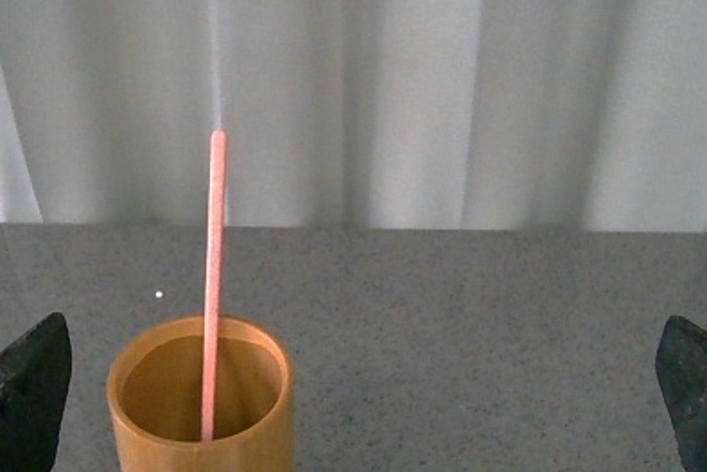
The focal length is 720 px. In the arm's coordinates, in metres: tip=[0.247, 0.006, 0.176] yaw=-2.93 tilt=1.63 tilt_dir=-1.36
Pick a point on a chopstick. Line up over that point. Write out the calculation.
Chopstick: pixel (212, 271)
Spot straight below the gripper: below the image
Offset right in the image ≈ -0.050 m
Offset up in the image ≈ 0.201 m
Image right, in the arm's axes = (cos(yaw), sin(yaw)) = (cos(-2.93), sin(-2.93)) = (-0.978, -0.210)
Image up, in the arm's axes = (-sin(yaw), cos(yaw)) = (0.210, -0.978)
Move = offset right × image right + offset up × image up = -0.050 × (-0.978, -0.210) + 0.201 × (0.210, -0.978) = (0.091, -0.186) m
Target = tip + move = (0.247, 0.006) + (0.091, -0.186) = (0.338, -0.180) m
Length of the move = √(0.091² + (-0.186)²) = 0.207 m
Already lined up (within 0.02 m)? 0.207 ≥ 0.02, so no
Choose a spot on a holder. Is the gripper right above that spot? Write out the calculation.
Holder: pixel (200, 471)
Spot straight below the gripper: below the image
Offset right in the image ≈ -0.049 m
Offset up in the image ≈ 0.122 m
Image right, in the arm's axes = (cos(yaw), sin(yaw)) = (cos(-2.93), sin(-2.93)) = (-0.978, -0.210)
Image up, in the arm's axes = (-sin(yaw), cos(yaw)) = (0.210, -0.978)
Move = offset right × image right + offset up × image up = -0.049 × (-0.978, -0.210) + 0.122 × (0.210, -0.978) = (0.074, -0.109) m
Target = tip + move = (0.247, 0.006) + (0.074, -0.109) = (0.321, -0.103) m
Length of the move = √(0.074² + (-0.109)²) = 0.132 m
Lined up (within 0.02 m)? 0.132 ≥ 0.02, so no
